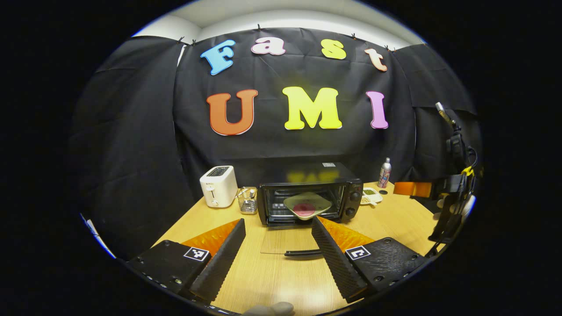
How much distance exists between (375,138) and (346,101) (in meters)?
0.326

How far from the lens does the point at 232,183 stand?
0.649 meters

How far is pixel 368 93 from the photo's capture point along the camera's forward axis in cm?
69.0

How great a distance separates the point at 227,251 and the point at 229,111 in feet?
2.619

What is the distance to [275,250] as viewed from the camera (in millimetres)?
340

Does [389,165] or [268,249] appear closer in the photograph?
[268,249]

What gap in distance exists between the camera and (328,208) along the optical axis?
17.43 inches

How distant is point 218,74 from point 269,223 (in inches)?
37.80

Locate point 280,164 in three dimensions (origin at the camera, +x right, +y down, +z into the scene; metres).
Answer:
(0.002, 0.020, 0.792)

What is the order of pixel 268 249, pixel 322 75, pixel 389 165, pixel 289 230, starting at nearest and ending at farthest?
pixel 268 249 < pixel 289 230 < pixel 389 165 < pixel 322 75

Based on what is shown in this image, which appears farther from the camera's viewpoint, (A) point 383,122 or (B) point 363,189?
(A) point 383,122

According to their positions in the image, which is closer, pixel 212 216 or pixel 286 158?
pixel 212 216

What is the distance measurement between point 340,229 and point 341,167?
17.86 inches

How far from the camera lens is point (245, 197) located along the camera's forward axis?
1.878ft

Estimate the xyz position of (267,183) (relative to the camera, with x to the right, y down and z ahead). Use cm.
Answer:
(-3.8, 7.5, 41.2)

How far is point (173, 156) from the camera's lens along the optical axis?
67.7cm

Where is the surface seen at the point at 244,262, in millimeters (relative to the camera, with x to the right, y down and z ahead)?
(-100, 322, 286)

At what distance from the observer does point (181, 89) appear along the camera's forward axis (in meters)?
0.631

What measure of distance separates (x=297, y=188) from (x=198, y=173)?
705 mm

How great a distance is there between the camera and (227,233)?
0.105 m

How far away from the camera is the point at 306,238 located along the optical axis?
385 mm

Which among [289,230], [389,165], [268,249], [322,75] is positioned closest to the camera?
[268,249]

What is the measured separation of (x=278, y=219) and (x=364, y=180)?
0.695m
